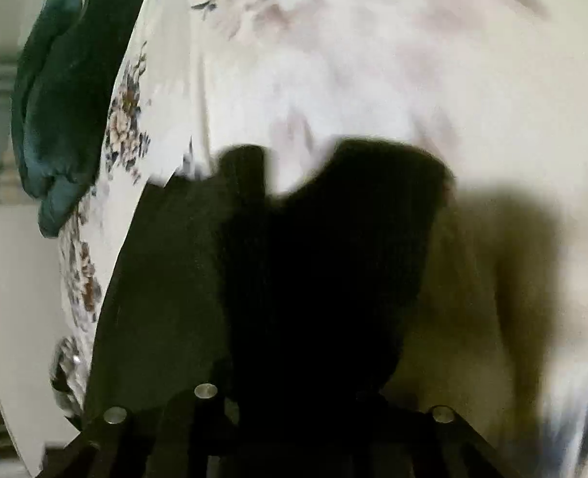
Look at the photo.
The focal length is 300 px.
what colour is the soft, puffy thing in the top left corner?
dark teal green

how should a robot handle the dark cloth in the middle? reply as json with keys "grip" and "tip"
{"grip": "pinch a fold gently but firmly", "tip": "lift slowly so it doesn't drag the fabric underneath along with it"}

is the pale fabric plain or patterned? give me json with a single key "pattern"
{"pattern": "floral"}

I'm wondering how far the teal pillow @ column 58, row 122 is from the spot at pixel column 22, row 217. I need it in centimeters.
about 111.4cm

